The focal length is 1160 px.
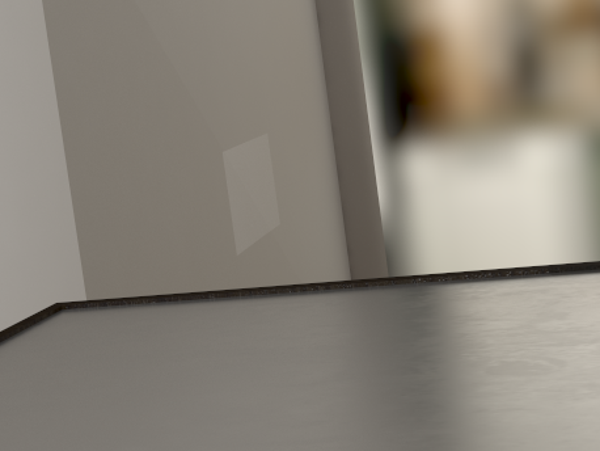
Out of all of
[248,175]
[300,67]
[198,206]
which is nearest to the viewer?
[198,206]

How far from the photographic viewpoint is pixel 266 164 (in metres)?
3.67

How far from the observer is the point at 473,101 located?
173 inches

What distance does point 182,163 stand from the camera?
2.96m

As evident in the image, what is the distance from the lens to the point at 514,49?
4.32 m

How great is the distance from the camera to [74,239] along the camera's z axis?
7.69 ft

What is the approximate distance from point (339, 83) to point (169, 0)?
163 centimetres

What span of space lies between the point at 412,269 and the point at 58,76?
2.46 meters

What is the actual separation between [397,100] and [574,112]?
662mm

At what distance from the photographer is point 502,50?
4326 mm

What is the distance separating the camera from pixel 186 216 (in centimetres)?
296

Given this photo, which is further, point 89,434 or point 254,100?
point 254,100

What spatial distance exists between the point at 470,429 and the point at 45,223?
5.55ft

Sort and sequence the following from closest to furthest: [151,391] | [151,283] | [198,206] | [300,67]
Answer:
[151,391] → [151,283] → [198,206] → [300,67]

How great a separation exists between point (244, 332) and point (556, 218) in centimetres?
358

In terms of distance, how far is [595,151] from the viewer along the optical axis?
430 cm

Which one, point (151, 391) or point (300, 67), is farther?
point (300, 67)

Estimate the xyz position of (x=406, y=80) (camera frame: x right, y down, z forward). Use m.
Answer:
(0.41, -0.56, 4.43)

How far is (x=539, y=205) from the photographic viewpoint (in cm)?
439

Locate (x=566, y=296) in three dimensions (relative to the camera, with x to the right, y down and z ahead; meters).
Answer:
(0.21, 0.06, 0.93)

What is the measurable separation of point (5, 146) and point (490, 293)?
4.40 feet

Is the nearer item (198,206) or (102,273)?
(102,273)

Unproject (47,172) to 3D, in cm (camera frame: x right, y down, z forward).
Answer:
(-49, -10, 226)
